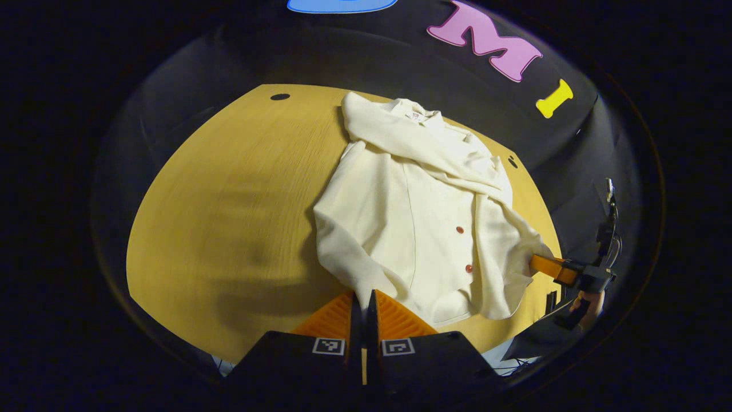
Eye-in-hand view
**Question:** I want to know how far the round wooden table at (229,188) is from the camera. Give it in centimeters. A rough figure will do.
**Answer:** 20 cm

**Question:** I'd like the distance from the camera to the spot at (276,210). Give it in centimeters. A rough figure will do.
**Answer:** 20 cm

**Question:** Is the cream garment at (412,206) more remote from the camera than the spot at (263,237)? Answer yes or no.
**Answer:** yes

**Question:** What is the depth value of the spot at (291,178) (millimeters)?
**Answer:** 230 mm

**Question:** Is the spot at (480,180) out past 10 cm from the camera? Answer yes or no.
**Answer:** yes

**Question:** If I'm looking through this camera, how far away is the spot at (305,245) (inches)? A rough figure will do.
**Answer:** 7 in

